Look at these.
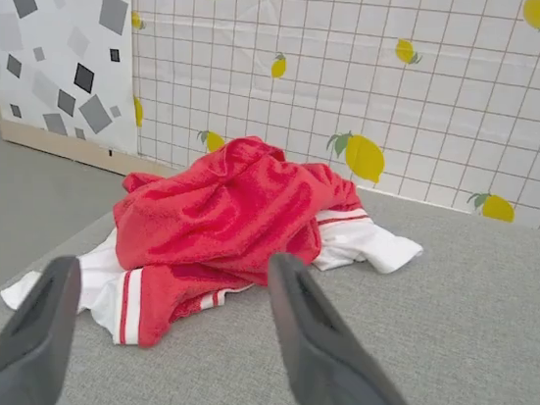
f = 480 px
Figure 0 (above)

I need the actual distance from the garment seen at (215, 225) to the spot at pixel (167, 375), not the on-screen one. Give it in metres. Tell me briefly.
About 0.103 m.
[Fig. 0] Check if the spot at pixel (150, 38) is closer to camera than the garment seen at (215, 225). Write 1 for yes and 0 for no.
0
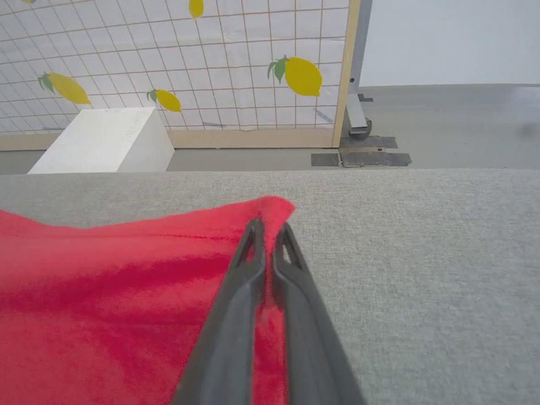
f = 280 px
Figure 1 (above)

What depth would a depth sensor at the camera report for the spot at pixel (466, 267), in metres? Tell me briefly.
Close to 0.159 m.
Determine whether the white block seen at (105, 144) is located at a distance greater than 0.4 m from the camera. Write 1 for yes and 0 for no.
1
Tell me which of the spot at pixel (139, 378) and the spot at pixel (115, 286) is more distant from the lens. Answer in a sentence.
The spot at pixel (115, 286) is further away.
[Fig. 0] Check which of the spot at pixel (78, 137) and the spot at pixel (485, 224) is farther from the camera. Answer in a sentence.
The more distant is the spot at pixel (78, 137).
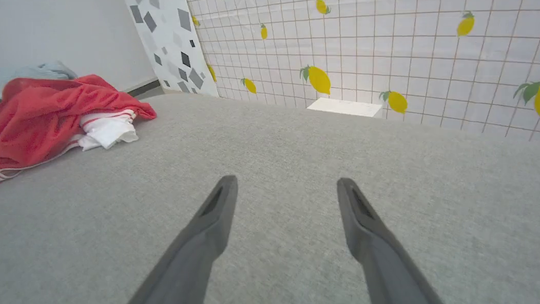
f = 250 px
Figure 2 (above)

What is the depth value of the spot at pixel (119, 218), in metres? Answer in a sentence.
It's about 0.194 m away.
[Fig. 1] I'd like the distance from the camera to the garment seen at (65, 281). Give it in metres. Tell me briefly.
Roughly 0.147 m.
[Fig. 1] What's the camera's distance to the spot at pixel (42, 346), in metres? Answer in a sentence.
Its depth is about 0.135 m.
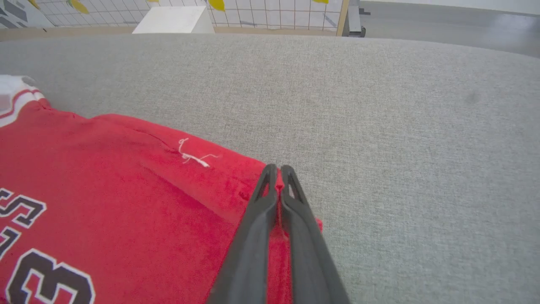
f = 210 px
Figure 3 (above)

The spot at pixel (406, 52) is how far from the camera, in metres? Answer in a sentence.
It's about 0.243 m away.
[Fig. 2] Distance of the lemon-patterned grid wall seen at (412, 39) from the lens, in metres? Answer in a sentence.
It's roughly 0.611 m from the lens.
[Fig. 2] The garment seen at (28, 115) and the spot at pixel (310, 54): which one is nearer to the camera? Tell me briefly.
The garment seen at (28, 115).
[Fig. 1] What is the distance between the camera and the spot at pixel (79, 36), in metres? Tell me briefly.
Maybe 0.573 m.
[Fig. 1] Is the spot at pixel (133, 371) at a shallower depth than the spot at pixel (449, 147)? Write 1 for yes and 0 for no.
1
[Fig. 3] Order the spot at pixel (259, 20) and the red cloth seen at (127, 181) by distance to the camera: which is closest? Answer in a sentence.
I'd say the red cloth seen at (127, 181).
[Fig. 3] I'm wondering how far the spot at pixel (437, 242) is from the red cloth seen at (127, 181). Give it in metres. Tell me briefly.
roughly 0.242 m
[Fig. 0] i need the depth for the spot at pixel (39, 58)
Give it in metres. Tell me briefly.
Close to 1.249 m.
